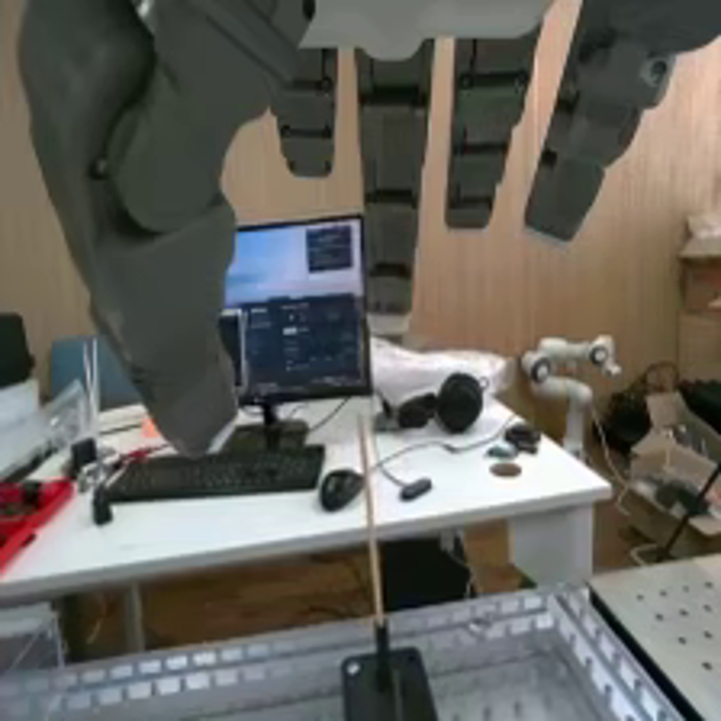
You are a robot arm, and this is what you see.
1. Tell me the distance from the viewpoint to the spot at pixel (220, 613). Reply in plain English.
It's about 1.76 m away.
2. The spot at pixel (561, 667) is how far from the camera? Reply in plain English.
0.37 m from the camera.
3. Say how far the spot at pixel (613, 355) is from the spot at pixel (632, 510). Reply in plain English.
0.70 m
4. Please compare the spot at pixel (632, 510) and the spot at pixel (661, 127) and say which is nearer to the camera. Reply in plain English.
The nearer one is the spot at pixel (632, 510).
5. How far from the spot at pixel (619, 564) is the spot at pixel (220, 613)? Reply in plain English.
I'd say 1.78 m.
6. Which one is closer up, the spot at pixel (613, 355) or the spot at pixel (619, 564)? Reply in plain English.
Should be the spot at pixel (619, 564).
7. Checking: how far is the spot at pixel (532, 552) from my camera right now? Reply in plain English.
Roughly 0.79 m from the viewpoint.
